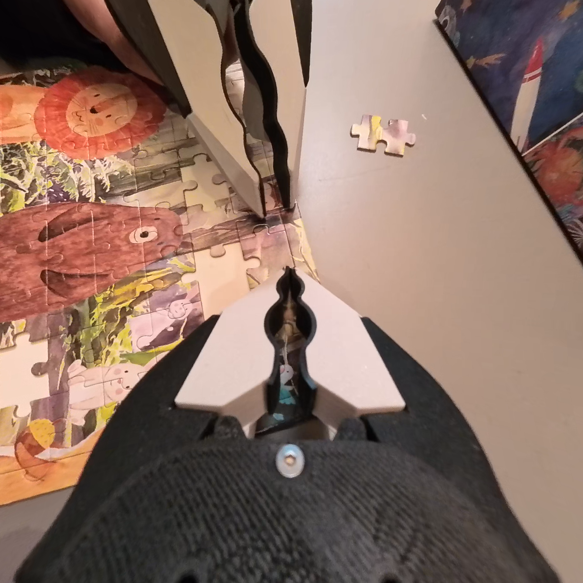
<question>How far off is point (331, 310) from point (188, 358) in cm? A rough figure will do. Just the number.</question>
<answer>5</answer>
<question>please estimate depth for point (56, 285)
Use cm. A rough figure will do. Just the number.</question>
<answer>16</answer>
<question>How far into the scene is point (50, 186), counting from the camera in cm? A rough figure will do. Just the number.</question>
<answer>17</answer>
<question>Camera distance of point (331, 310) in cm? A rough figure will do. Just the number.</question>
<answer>10</answer>
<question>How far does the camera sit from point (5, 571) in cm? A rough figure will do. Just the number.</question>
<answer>12</answer>
